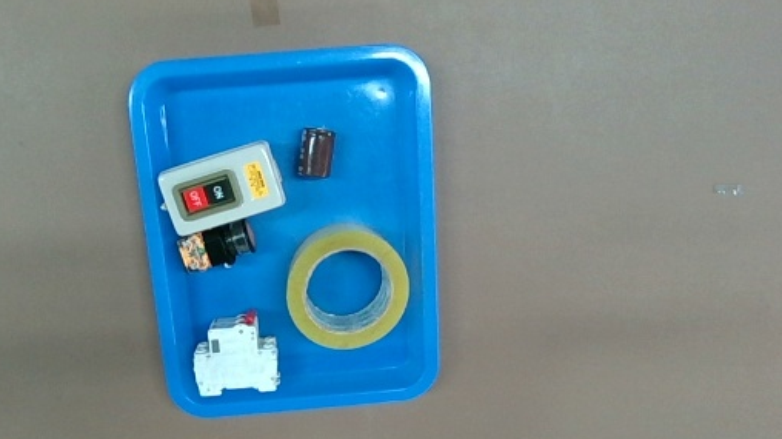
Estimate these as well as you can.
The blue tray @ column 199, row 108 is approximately 10.3 inches in width.
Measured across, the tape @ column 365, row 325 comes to 4.3 inches.
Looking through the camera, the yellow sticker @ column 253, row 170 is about 20.0 inches away.
